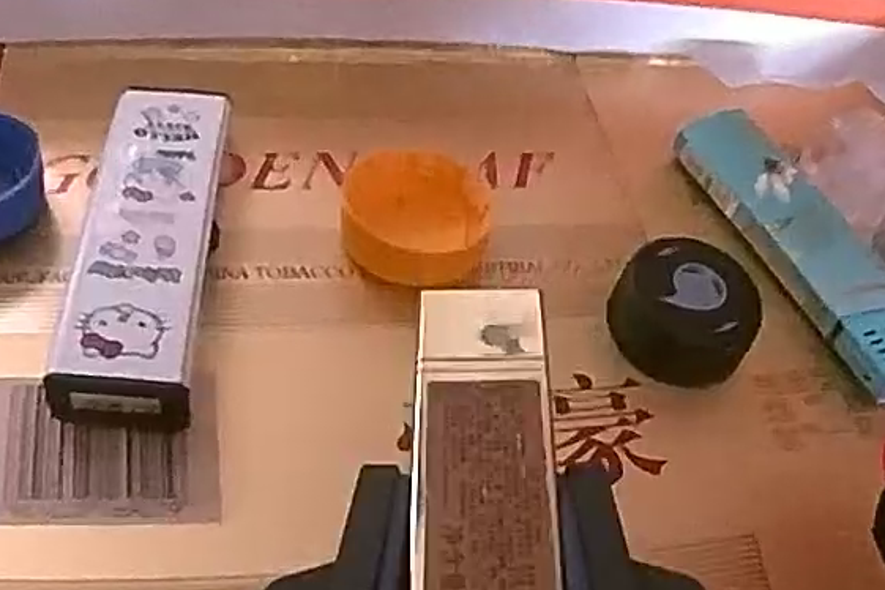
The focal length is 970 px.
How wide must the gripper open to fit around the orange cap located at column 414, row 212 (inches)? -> 1.2 in or so.
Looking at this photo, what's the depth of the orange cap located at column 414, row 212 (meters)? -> Roughly 0.187 m from the viewpoint.
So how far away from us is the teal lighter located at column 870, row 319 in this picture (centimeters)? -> It's roughly 19.2 cm from the lens.
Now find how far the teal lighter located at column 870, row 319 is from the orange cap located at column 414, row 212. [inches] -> It's about 3.8 in.
